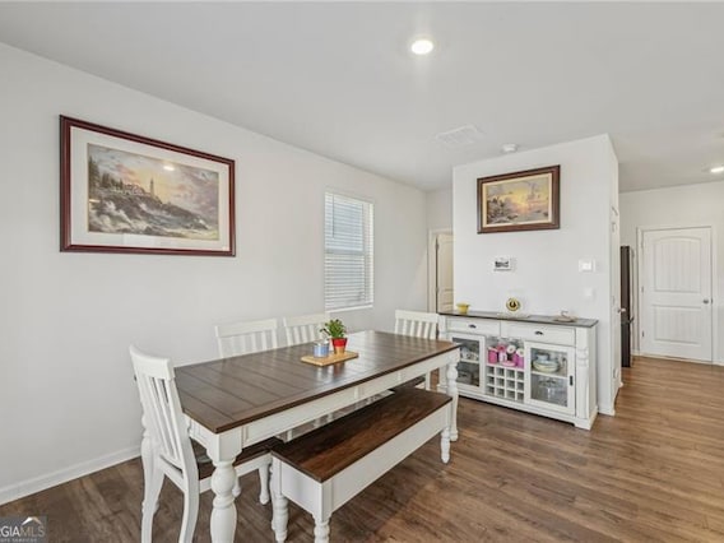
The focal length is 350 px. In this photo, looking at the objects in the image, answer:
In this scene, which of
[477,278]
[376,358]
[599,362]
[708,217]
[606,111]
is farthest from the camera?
[708,217]

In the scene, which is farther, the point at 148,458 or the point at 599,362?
the point at 599,362

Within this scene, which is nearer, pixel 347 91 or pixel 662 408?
pixel 347 91

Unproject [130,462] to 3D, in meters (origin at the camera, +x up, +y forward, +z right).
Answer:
(-1.34, 2.53, -1.63)

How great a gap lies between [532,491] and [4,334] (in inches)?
128

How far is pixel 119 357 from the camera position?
2.51m

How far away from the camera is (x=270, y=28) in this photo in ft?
6.19

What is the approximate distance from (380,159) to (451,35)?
2233 mm

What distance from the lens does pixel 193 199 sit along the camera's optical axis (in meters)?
2.89

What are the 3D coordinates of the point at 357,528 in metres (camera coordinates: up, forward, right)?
(-1.33, 1.81, -0.02)

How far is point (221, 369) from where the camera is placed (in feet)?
6.79

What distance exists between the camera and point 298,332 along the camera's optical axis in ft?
9.69

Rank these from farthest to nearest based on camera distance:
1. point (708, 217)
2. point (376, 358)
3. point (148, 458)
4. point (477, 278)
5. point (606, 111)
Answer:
point (708, 217), point (477, 278), point (606, 111), point (376, 358), point (148, 458)

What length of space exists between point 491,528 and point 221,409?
150 cm

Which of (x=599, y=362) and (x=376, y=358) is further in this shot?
(x=599, y=362)

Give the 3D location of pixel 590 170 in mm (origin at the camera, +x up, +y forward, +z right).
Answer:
(976, 3275, 2205)

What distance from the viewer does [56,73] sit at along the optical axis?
2276mm

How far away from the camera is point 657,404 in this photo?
3378 millimetres

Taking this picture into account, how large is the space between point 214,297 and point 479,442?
97.3 inches

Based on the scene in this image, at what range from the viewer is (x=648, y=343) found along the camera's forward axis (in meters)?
5.32

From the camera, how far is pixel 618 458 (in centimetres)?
243

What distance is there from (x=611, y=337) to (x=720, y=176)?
11.1ft

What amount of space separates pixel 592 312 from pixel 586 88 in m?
1.99
